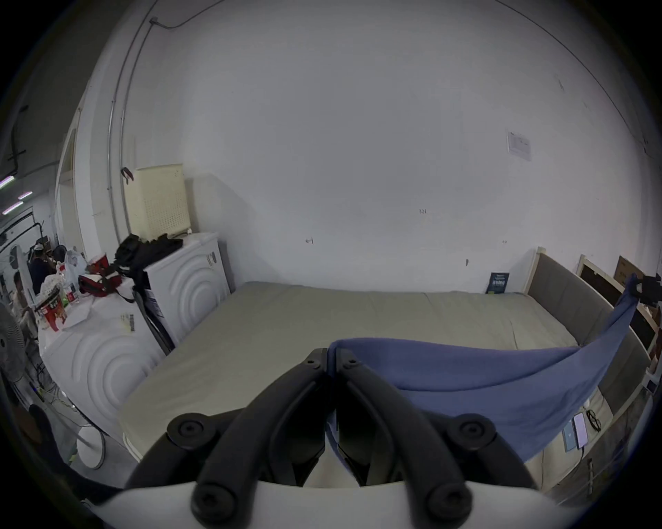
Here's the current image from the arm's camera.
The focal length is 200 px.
1. Pixel 215,126 is how far from the camera? I need it in mm. Return JSON.
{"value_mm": 967}
2. Find the real distance, not the image one, between pixel 316,141 and pixel 279,364. I need it in mm. Return JSON.
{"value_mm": 1085}
3. Along the viewing direction, how far away is pixel 293,301? I need it in mm. Return JSON.
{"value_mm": 1031}
